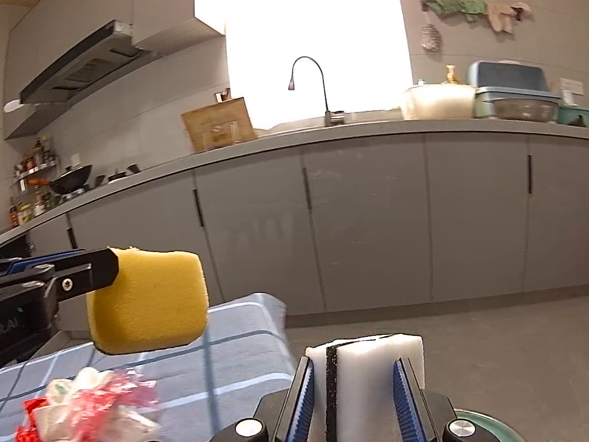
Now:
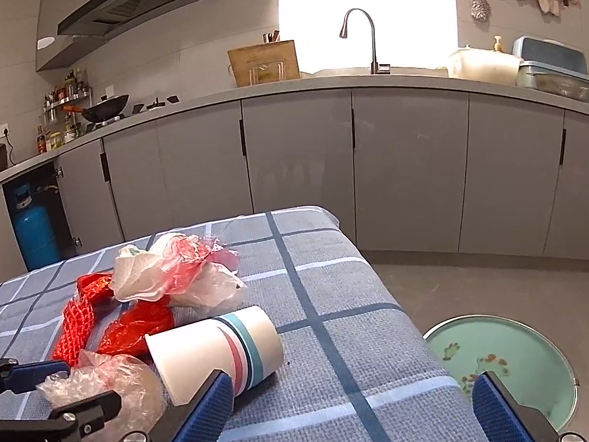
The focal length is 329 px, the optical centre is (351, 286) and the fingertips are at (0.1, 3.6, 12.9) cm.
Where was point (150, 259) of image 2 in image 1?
[61, 411]
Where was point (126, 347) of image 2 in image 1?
out of view
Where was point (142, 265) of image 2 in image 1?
[55, 417]
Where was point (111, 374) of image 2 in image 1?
out of view
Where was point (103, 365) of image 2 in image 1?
out of view
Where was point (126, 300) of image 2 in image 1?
out of view
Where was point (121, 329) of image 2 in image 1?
out of view
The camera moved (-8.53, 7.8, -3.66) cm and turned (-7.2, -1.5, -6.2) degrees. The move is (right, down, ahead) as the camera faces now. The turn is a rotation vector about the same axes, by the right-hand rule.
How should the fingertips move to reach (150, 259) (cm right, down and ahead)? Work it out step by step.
Match in image 1: (61, 411)
Lens distortion: too large to triangulate
Depth by eye: about 23.6 cm
Right of the camera: about -16.8 cm
Down from the camera: about -2.3 cm
From the fingertips = (right, down, depth) - fingertips = (-16.8, -2.3, 23.6) - (0.1, 3.6, 12.9) = (-16.9, -5.9, 10.7) cm
Would closing now pinch that exact spot? no
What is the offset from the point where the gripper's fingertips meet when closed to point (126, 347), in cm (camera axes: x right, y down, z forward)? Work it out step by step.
Match in image 1: out of view, so can't triangulate
Depth by eye: about 22.5 cm
Right of the camera: about -18.9 cm
Down from the camera: about 5.2 cm
From the fingertips = (right, down, depth) - fingertips = (-18.9, 5.2, 22.5) - (0.1, 3.6, 12.9) = (-19.0, 1.6, 9.6) cm
Would closing now pinch that exact spot? no
